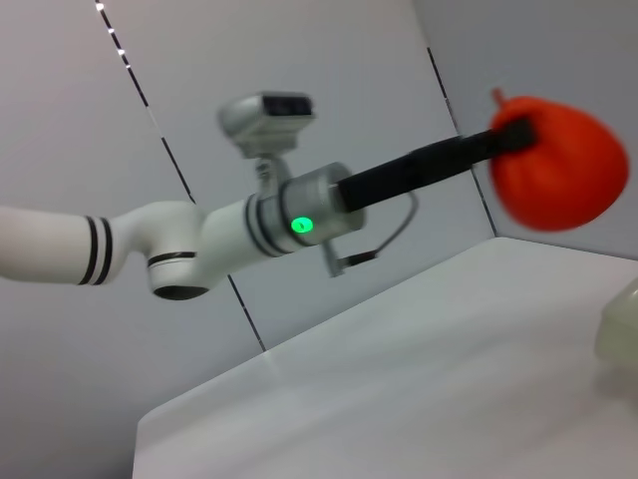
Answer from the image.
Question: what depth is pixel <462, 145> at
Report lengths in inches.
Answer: 16.5

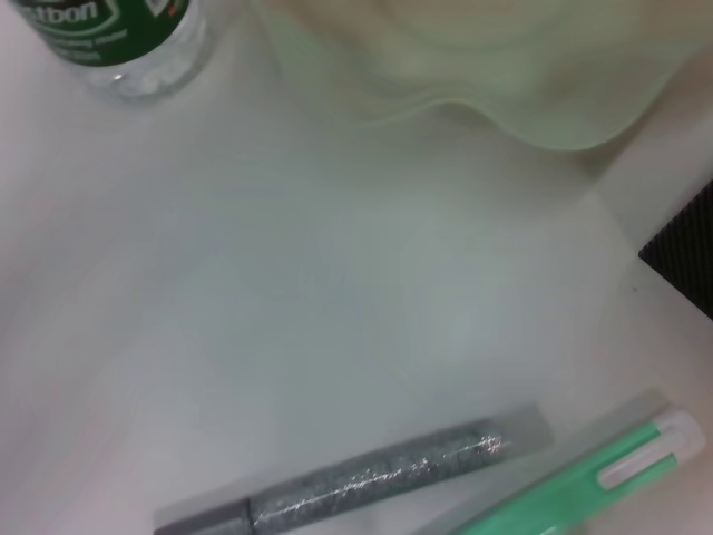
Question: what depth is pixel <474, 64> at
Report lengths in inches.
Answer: 10.2

